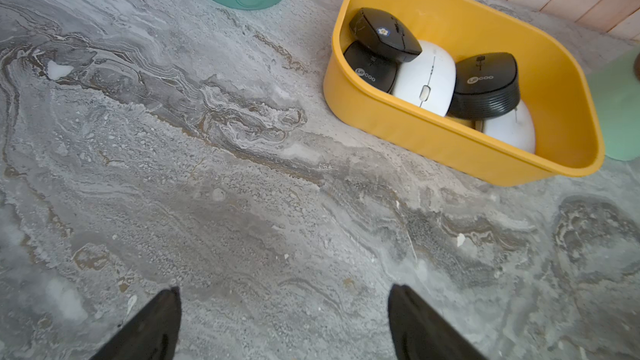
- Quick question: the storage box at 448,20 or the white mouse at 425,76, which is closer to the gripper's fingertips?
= white mouse
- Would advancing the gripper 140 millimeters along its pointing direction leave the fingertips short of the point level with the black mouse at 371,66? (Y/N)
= Y.
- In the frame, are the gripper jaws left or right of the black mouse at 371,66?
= left
